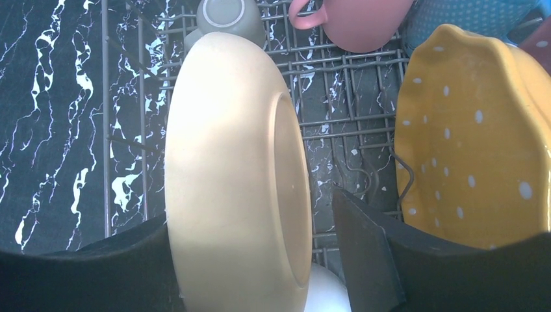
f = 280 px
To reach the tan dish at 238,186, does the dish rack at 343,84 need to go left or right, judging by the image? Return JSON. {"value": "left"}
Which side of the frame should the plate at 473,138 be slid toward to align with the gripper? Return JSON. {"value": "left"}
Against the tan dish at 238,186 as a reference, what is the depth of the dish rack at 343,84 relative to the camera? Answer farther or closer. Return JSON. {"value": "farther"}
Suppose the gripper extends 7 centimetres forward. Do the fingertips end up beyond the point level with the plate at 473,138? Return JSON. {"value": true}
